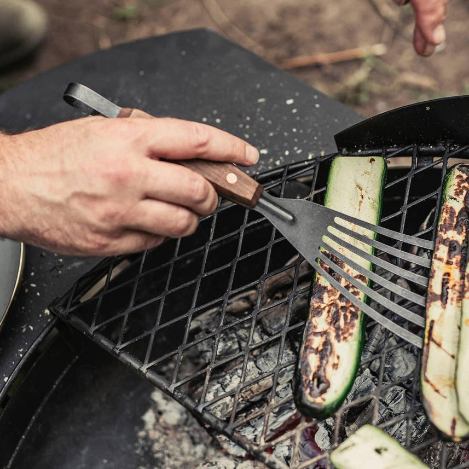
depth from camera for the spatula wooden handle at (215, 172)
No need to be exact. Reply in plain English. The depth is 576 millimeters.
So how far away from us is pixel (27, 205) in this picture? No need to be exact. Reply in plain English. It's 573 millimeters away.
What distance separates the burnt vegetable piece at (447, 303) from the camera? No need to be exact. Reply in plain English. The depth is 568 millimeters.
